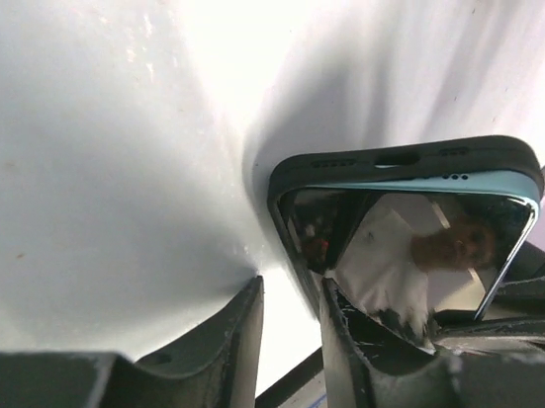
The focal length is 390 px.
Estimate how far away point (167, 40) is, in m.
0.07
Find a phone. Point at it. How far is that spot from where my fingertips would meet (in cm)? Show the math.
Where the fingertips would meet: pixel (288, 286), depth ≈ 14.9 cm
Phone: pixel (418, 227), depth ≈ 12.0 cm
Ahead = object depth - fingertip depth = 12.0 - 14.9 = -2.9 cm
Right of the fingertips ≈ 4.1 cm
Down from the fingertips ≈ -2.2 cm
Total distance = √(ahead² + right² + down²) = √((-2.9)² + 4.1² + (-2.2)²) = 5.5 cm
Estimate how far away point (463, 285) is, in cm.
14.4
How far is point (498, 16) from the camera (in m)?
0.16
